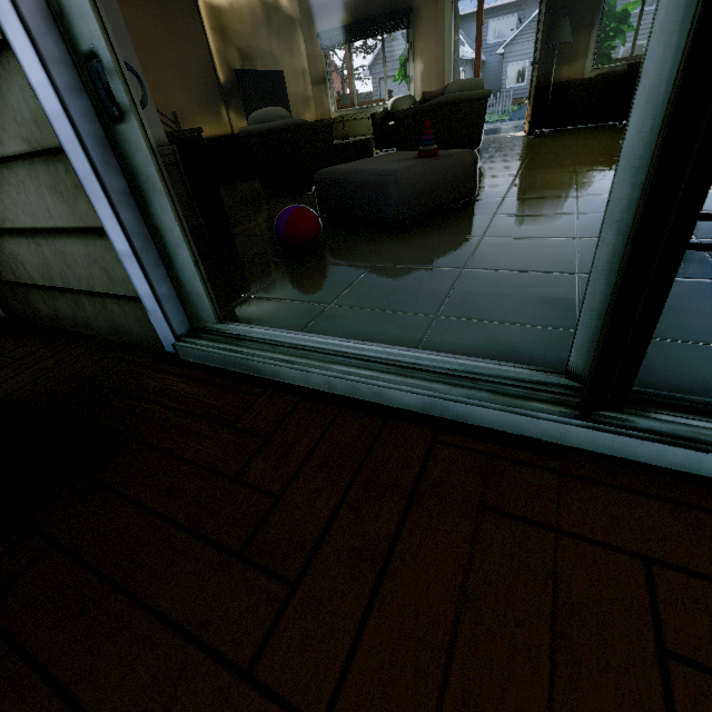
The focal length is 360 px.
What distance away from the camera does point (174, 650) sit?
612 mm

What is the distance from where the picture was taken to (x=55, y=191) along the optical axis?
123 cm

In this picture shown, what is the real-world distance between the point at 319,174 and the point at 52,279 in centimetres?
196

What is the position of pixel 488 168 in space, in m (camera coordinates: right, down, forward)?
(1.52, -2.14, 4.07)

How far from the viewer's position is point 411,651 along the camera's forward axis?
0.57 metres

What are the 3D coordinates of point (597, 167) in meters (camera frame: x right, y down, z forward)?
(2.28, -1.78, 3.36)

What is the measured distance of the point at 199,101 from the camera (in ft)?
18.6

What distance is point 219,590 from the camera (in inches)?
26.9

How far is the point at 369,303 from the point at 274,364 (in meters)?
0.61

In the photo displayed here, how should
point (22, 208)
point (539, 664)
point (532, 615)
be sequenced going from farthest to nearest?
point (22, 208), point (532, 615), point (539, 664)

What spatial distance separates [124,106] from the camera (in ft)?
3.34

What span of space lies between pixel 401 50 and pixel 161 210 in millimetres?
30504

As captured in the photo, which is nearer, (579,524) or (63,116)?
(579,524)

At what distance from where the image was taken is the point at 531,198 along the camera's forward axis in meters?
2.75

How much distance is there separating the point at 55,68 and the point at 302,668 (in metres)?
1.52

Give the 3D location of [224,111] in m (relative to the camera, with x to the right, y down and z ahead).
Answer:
(-2.26, -4.19, 6.11)

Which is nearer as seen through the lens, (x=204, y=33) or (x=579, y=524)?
(x=579, y=524)

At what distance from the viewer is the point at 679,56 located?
531 mm

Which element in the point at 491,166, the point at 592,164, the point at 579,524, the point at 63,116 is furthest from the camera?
the point at 491,166

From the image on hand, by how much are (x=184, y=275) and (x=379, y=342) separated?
77 centimetres

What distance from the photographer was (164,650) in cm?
61

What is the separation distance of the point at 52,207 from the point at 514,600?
5.89 feet

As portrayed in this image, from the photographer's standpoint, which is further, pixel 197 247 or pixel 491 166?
pixel 491 166
